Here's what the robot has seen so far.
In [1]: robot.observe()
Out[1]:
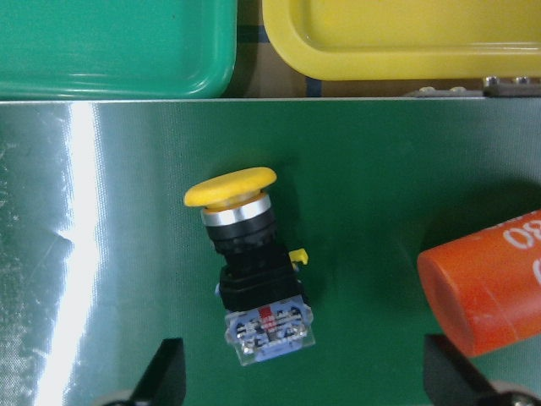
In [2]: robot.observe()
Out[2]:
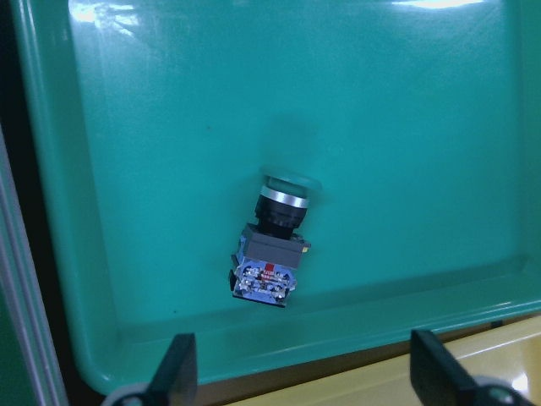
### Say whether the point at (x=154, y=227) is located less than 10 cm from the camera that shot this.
nope

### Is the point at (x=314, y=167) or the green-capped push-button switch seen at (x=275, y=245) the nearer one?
green-capped push-button switch seen at (x=275, y=245)

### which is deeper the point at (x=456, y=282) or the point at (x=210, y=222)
point at (x=456, y=282)

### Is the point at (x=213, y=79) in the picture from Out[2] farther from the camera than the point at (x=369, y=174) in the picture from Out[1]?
yep

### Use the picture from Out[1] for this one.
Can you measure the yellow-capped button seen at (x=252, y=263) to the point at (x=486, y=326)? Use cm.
9.0

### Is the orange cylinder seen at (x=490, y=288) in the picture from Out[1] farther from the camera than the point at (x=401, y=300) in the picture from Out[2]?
nope

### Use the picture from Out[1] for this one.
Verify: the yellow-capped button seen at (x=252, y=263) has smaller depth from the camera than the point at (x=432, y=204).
yep

